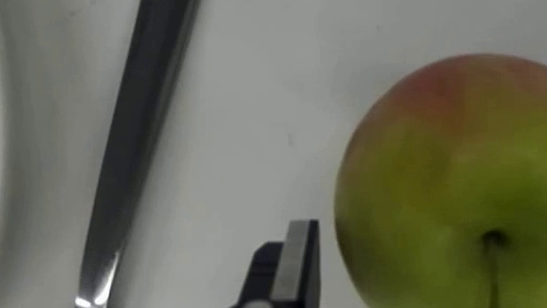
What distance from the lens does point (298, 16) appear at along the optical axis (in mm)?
177

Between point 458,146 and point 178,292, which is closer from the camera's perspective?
point 458,146

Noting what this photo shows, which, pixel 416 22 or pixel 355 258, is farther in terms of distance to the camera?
pixel 416 22

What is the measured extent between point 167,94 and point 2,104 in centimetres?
4.0

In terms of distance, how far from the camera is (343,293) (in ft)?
0.640

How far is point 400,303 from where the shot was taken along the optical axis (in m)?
0.132

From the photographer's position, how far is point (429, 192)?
0.405ft

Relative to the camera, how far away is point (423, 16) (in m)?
0.170

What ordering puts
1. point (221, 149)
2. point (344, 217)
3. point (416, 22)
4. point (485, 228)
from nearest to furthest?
1. point (485, 228)
2. point (344, 217)
3. point (416, 22)
4. point (221, 149)

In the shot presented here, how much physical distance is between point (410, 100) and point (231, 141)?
69 mm

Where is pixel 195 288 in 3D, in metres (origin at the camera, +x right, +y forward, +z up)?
(-0.023, 0.204, -0.041)

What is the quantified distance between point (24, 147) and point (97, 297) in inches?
1.93

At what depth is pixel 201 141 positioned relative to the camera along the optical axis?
19.1cm

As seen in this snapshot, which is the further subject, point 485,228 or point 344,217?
point 344,217

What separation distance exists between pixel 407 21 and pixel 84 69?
0.297ft

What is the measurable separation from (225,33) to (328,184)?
0.165ft

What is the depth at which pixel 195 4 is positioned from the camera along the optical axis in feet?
0.591

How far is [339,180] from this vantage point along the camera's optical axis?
5.77 inches

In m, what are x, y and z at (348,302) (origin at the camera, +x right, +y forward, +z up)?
(0.023, 0.195, -0.045)

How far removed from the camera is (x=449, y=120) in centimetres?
12.5

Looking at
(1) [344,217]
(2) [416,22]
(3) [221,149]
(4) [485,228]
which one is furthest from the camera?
(3) [221,149]

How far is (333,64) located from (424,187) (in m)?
0.063

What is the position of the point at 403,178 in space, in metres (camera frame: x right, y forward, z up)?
(0.026, 0.127, -0.005)
